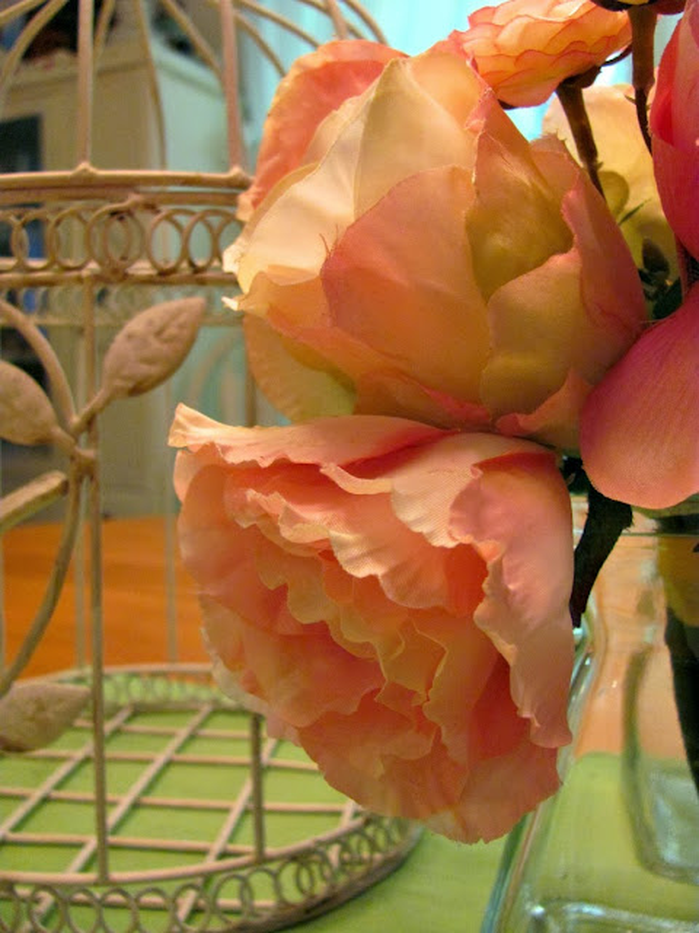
> Tell me how far it is between the cream colored petal located at x=415, y=123 and the pink flower located at x=389, y=605.
The distance is about 99 millimeters.
> How broad is the pink flower located at x=389, y=605?
Best guess: 107 millimeters.
> depth from camera for the cream colored petal located at x=415, y=123
Roughly 314 millimeters.
